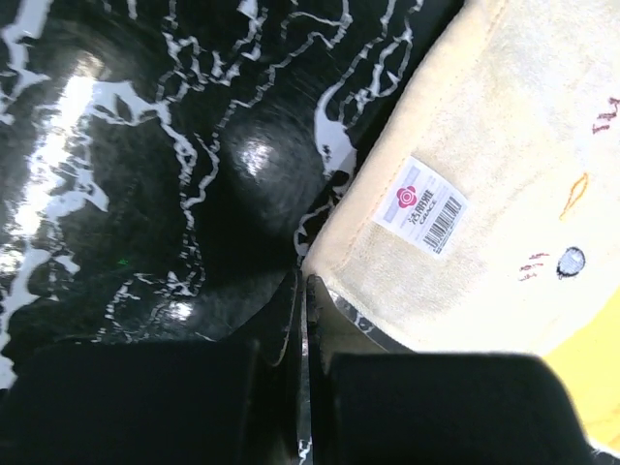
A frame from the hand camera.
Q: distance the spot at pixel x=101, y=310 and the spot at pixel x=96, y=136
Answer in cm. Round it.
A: 6 centimetres
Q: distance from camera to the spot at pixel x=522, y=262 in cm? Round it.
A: 20 centimetres
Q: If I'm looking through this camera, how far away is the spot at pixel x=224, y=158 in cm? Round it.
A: 14 centimetres
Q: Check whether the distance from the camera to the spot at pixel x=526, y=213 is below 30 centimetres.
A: Yep
